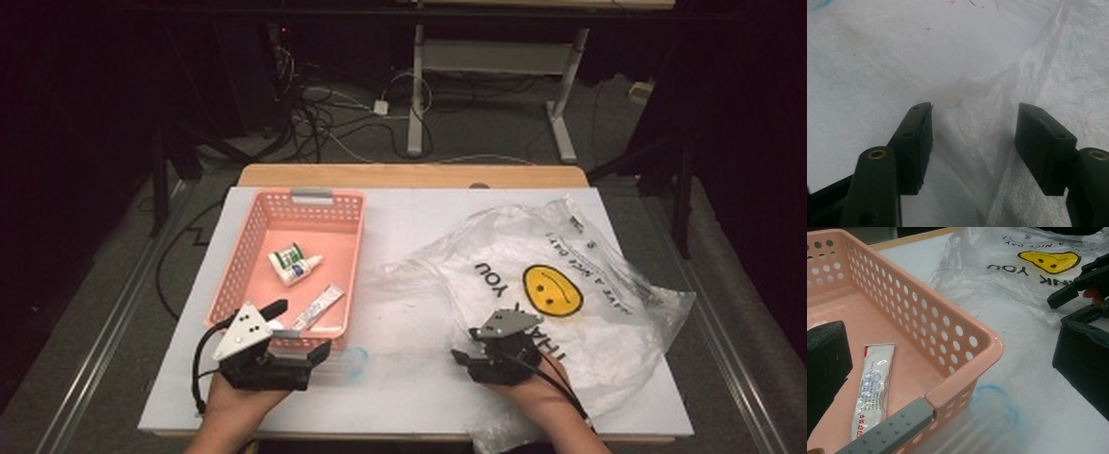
The image puts pixel (899,417) at a depth of nine centimetres.
The distance between the lens and pixel (1058,239) is fifty-two centimetres.
Out of pixel (828,352) and the basket seen at (967,338), closest to the camera is pixel (828,352).
Subtracting the depth of pixel (1098,368) from that of pixel (967,391) gives nine centimetres.
How much farther pixel (813,265) is than pixel (891,411) from the camera: nine centimetres.
The straight-line distance between pixel (1058,239) and the basket seen at (967,338) is fifty centimetres.
Measured point to point, pixel (891,411) and pixel (899,417) are ten centimetres apart.
Straight-line distance, pixel (813,265) to pixel (1098,368): thirty-three centimetres.
